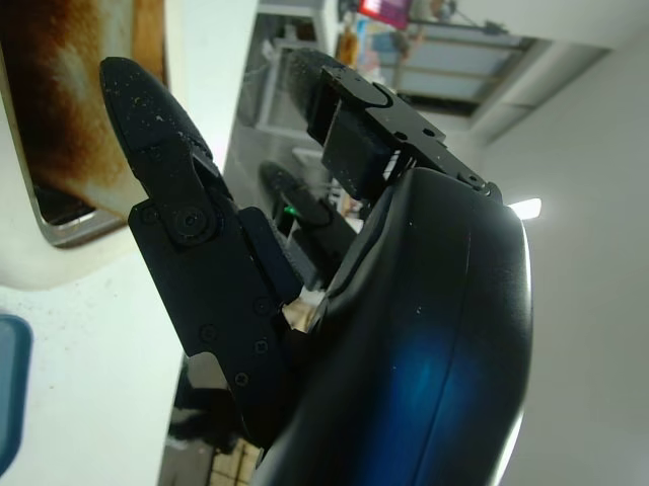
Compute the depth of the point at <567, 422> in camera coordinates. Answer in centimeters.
roughly 199.5 cm
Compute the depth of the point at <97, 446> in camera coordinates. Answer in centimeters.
roughly 42.8 cm
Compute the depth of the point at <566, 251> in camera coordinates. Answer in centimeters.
roughly 225.3 cm
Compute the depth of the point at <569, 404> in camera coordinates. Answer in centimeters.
roughly 200.7 cm
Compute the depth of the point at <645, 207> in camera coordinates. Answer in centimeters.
roughly 170.9 cm
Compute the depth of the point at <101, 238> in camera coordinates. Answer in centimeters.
roughly 14.8 cm
